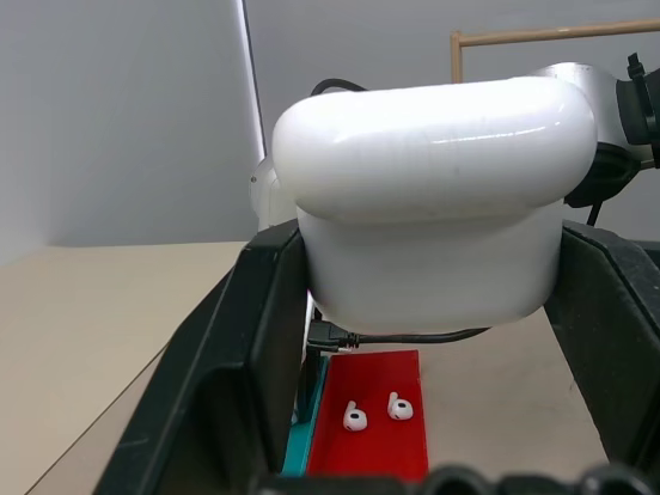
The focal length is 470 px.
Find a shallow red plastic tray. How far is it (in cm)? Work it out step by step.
Position in the image: (391, 447)
Edges: (318, 415), (423, 415)
Size in pixels = 423 − 318 = 105 px
True size ≈ 7.4 cm
Distance from the camera = focal length × true size ÷ size in pixels = 470 × 7.4 ÷ 105 = 33.1 cm
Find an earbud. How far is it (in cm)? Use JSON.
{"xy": [399, 408], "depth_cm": 32.7}
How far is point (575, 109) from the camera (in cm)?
7.2
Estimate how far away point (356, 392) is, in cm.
35.1
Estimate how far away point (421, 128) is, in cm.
7.2
